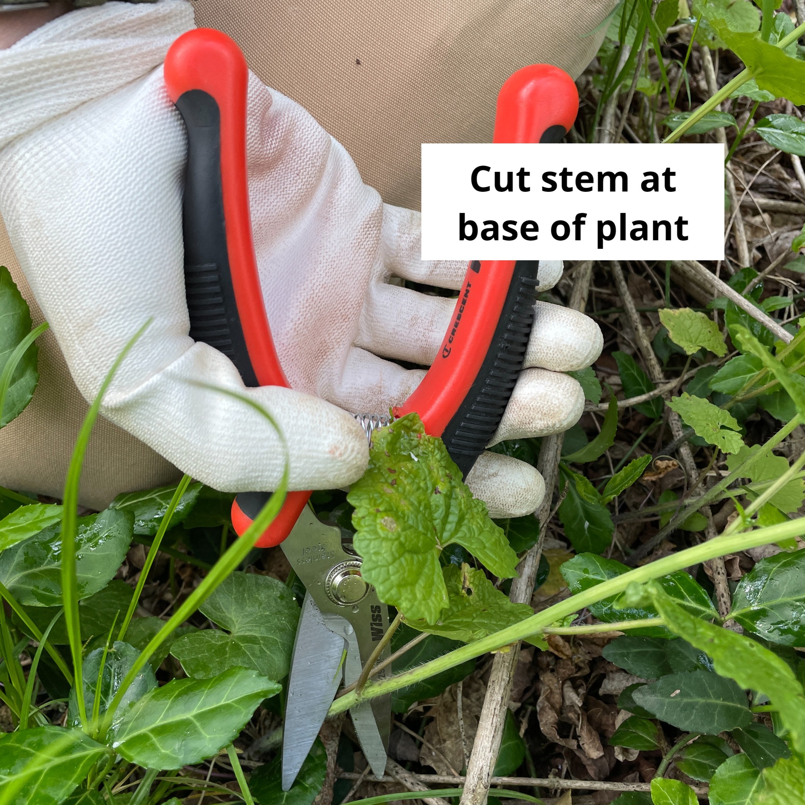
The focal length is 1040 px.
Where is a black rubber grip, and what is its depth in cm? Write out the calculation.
Location: (210, 237)
Edge pixels: (193, 89), (246, 384)
Span in pixels = sqrt((246 - 193)^2 + (384 - 89)^2) = 300 px
True span: about 7.9 cm
Distance = focal length * true span / span in pixels = 1040 * 7.9 / 300 = 27.4 cm
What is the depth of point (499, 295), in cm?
28.8
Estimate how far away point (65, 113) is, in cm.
27.3
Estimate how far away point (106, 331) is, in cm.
26.6
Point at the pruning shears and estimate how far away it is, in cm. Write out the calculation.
Location: (249, 344)
Edge pixels: (220, 34), (378, 772)
Span in pixels = sqrt((378 - 220)^2 + (772 - 34)^2) = 755 px
True span: about 20.9 cm
Distance = focal length * true span / span in pixels = 1040 * 20.9 / 755 = 28.8 cm
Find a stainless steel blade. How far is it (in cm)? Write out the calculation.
Location: (310, 686)
Edge pixels: (286, 791), (310, 594)
Span in pixels = sqrt((310 - 286)^2 + (791 - 594)^2) = 198 px
True span: about 5.5 cm
Distance = focal length * true span / span in pixels = 1040 * 5.5 / 198 = 28.9 cm
